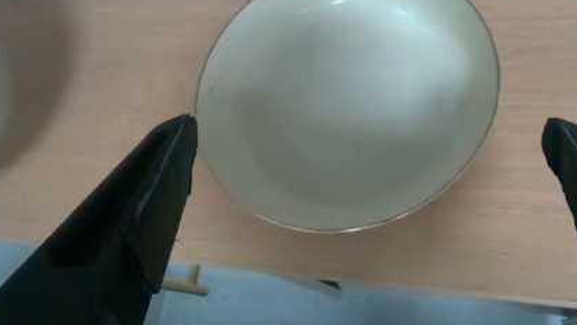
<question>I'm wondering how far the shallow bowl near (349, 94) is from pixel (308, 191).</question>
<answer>~59 millimetres</answer>
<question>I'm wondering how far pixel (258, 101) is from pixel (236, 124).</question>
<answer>~19 millimetres</answer>
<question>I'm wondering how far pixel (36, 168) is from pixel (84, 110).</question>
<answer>~44 millimetres</answer>
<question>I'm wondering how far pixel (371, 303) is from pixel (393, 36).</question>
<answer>~780 millimetres</answer>
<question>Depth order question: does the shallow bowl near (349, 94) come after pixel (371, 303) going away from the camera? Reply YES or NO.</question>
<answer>NO</answer>
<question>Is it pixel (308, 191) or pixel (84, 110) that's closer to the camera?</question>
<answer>Pixel (308, 191)</answer>
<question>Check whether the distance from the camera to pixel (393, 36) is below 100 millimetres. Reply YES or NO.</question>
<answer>NO</answer>
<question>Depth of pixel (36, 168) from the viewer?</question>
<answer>~295 millimetres</answer>
